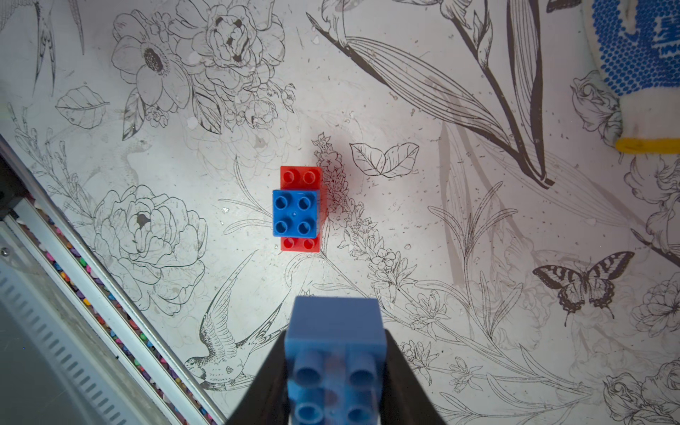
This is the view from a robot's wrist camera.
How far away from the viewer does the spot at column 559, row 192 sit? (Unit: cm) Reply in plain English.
The camera sees the spot at column 559, row 192 at a depth of 22.8 centimetres.
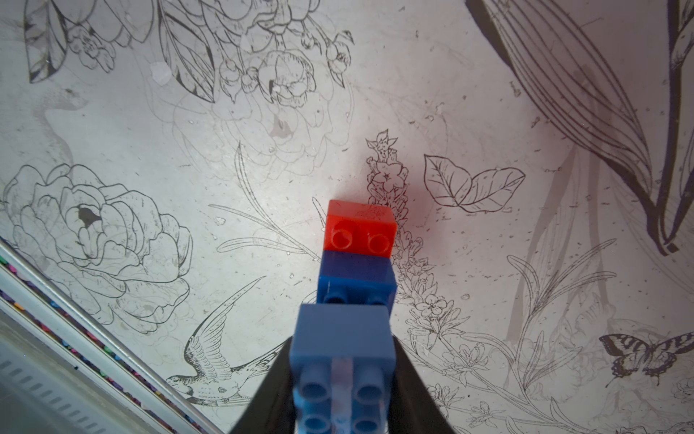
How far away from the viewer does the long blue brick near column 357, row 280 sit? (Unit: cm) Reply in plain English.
The camera sees the long blue brick near column 357, row 280 at a depth of 9.7 centimetres.
